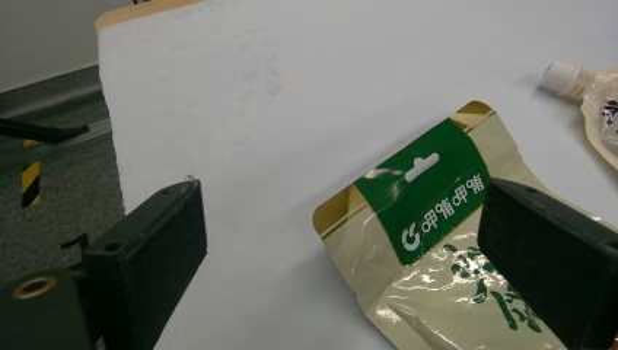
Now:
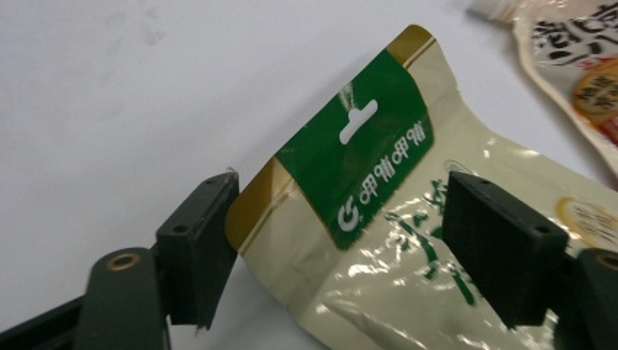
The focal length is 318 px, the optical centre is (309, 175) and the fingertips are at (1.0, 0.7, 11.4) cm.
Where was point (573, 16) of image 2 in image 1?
out of view
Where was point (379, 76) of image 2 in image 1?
[441, 136]
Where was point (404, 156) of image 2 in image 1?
[463, 201]
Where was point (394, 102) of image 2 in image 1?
[454, 157]
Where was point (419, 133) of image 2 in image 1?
[478, 184]
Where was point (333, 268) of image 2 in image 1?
[396, 277]
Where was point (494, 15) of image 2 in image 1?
[564, 92]
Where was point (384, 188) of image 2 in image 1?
[443, 223]
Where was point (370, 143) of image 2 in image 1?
[433, 185]
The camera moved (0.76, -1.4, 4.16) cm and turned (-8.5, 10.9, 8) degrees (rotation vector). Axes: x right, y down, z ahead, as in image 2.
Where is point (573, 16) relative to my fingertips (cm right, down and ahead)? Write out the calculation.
Same point in image 1: out of view, so can't triangulate
Depth ≈ 19.3 cm
Right of the camera ≈ 16.2 cm
Down from the camera ≈ -9.7 cm
From the fingertips = (right, down, depth) − fingertips = (16.2, -9.7, 19.3) − (1.0, 0.7, 11.4) = (15.2, -10.4, 7.9) cm
If I closed now, would that point be between the fingertips? no
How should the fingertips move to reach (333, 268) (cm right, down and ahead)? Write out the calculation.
Same point in image 1: (396, 277)
Lens distortion: small
With the camera's turn undone = (396, 277) rotated by (8.5, -10.9, -8) degrees = (341, 216)
Parallax in y = 216 − 268 = -52 px
Pixels from centre = 216 − 175 = 41 px
Depth = (focal length × move down − pixels from centre × move ahead) ÷ parallax = (318 × (-1.4) − 41 × 4.16) ÷ (-52) = (-445.2 − 170.56) ÷ (-52) = -615.76 ÷ (-52) = 11.8 cm
Right of the camera = (x − centre x) × depth ÷ focal length = (333 − 309) × 11.8 ÷ 318 = 0.9 cm
Down from the camera = (y − centre y) × depth ÷ focal length = (268 − 175) × 11.8 ÷ 318 = 3.5 cm
From the fingertips = (right, down, depth) − fingertips = (0.9, 3.5, 11.8) − (1.0, 0.7, 11.4) = (-0.1, 2.8, 0.4) cm
If I closed now, would that point be between the fingertips? no
